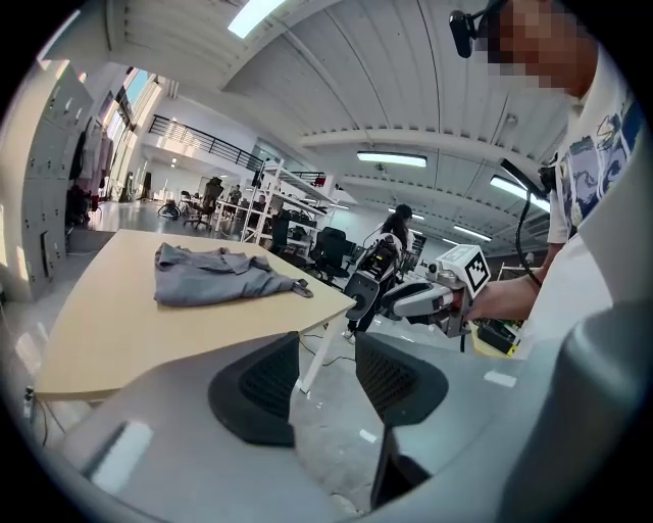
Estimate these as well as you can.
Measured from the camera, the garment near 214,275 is 0.48 m away.
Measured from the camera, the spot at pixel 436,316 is 0.25 m away.
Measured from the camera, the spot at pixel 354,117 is 1.86 m away.
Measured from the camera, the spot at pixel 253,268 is 0.64 m away.
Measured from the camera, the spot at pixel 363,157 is 2.38 m away.
